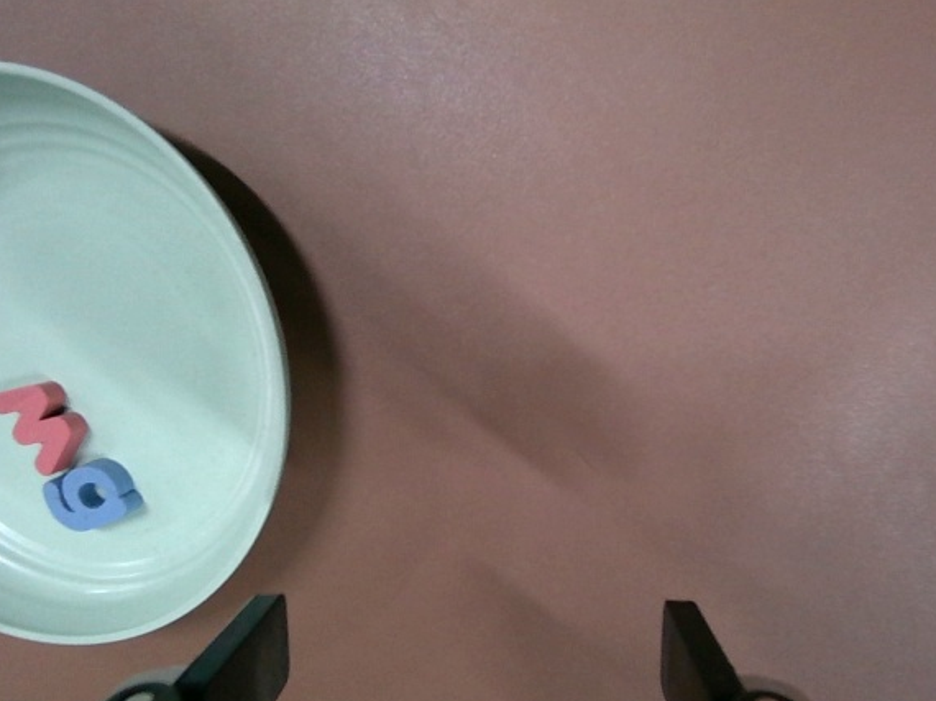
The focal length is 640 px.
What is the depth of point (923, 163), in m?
0.185
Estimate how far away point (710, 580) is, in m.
0.221
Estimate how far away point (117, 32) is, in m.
0.214
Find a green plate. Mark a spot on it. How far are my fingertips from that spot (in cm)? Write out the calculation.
Where the fingertips would meet: pixel (475, 631), depth: about 16.4 cm
Green plate: pixel (184, 286), depth: about 22.3 cm
Ahead = object depth - fingertip depth = 22.3 - 16.4 = 5.9 cm
Right of the fingertips: about -10.7 cm
Down from the fingertips: about -9.9 cm
Straight-line distance = sqrt(ahead^2 + right^2 + down^2) = sqrt(5.9^2 + (-10.7)^2 + (-9.9)^2) = 15.7 cm
